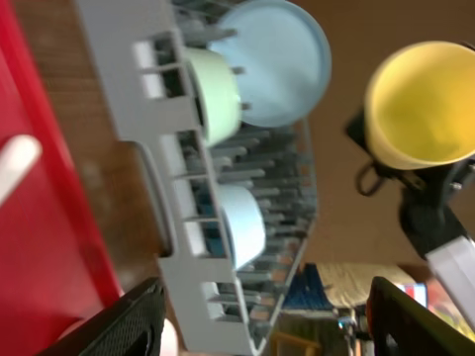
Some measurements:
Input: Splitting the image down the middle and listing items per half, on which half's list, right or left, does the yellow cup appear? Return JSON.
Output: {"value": "right"}
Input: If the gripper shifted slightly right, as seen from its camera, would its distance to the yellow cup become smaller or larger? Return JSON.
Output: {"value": "smaller"}
